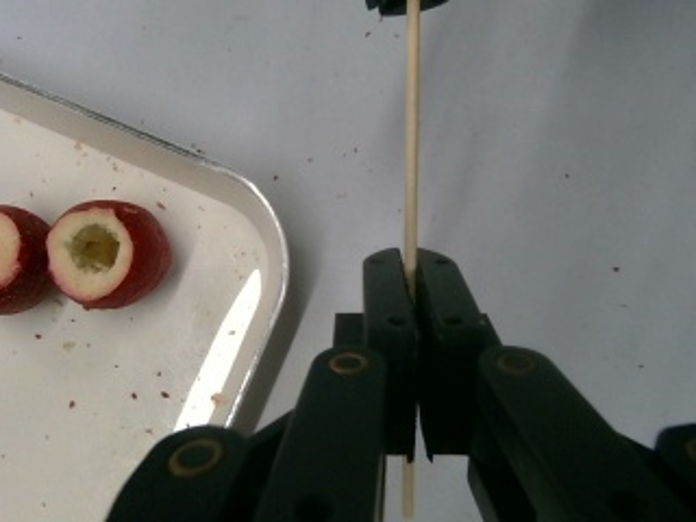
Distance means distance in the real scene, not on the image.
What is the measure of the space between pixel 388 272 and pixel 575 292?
3.09 inches

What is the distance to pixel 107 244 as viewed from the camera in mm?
131

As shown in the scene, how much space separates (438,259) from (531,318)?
0.206ft

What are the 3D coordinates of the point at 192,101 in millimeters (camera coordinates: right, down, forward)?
(-50, -51, 152)

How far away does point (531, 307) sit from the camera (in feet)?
0.47

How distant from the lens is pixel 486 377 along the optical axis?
67mm

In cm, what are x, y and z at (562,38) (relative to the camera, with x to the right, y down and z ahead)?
(6.8, -7.1, 14.8)

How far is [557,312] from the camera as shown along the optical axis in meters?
0.14

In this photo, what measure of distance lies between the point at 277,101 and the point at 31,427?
12.6cm

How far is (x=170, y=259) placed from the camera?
0.15 metres

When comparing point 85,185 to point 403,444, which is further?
point 85,185

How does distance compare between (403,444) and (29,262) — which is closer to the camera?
(403,444)

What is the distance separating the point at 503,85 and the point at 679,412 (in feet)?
0.37

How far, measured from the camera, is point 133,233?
0.13m

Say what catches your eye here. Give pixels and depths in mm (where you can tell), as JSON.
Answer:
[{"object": "white tray", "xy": [266, 251], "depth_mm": 144}, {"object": "thin wooden skewer", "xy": [409, 140]}]

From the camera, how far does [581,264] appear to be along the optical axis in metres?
0.14

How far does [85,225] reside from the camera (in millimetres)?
128
